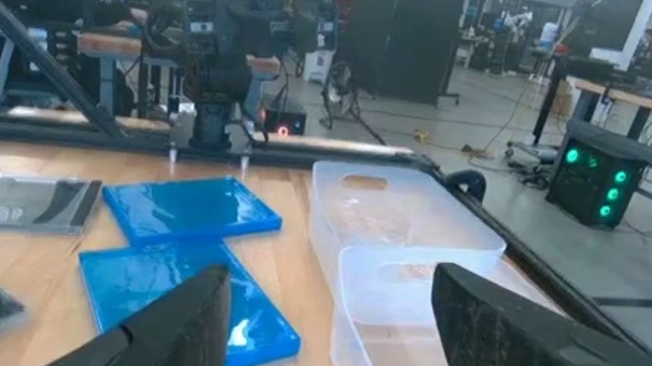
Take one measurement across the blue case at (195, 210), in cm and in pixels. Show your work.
Physical span ≈ 16.9 cm
Edges: (116, 216), (264, 205)
Span in the image = √((264 - 116)² + (216 - 205)²) = 148 px
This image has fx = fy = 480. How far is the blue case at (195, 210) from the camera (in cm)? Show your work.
Distance = focal length · physical span / span in the image = 480 · 16.9 / 148 = 54.8 cm
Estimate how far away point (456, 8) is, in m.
4.61
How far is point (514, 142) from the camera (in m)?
4.40
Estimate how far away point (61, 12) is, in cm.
198.7
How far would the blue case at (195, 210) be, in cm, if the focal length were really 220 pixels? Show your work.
Distance = focal length · physical span / span in the image = 220 · 16.9 / 148 = 25.1 cm
